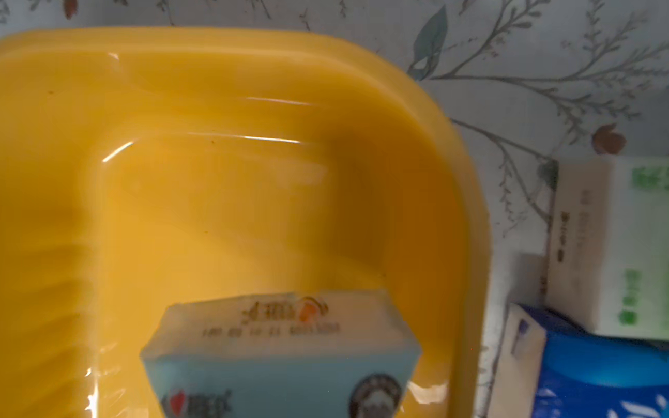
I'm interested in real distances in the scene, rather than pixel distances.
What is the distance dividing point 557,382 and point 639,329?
0.091ft

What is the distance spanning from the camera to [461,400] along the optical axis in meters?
0.094

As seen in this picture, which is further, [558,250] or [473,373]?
[558,250]

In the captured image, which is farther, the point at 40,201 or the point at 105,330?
the point at 105,330

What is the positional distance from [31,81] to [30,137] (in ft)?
0.081

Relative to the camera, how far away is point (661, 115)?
0.142 m

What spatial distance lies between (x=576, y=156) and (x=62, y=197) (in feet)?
0.652

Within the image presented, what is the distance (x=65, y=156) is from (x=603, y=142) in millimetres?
203

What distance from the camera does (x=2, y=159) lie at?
0.099 m

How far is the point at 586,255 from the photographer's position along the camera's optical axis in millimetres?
124

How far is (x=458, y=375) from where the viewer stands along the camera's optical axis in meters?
0.094

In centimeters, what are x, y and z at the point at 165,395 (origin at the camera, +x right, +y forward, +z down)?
(-3.1, 5.9, 3.1)

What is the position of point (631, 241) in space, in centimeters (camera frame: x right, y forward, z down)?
(8.8, 11.8, 0.9)

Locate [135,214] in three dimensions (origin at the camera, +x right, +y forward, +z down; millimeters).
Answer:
(-89, 144, 2)

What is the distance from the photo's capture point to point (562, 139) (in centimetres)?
14.3

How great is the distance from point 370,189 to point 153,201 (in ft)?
0.305

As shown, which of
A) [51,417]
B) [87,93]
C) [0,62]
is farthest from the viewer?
[51,417]

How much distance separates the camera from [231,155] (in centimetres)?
14.2

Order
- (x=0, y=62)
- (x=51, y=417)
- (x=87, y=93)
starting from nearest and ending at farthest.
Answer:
1. (x=0, y=62)
2. (x=87, y=93)
3. (x=51, y=417)

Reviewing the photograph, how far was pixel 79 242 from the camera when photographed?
5.32 inches

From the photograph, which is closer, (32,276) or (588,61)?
(32,276)

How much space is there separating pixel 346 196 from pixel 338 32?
0.062 metres

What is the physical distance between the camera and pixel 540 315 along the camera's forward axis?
134mm
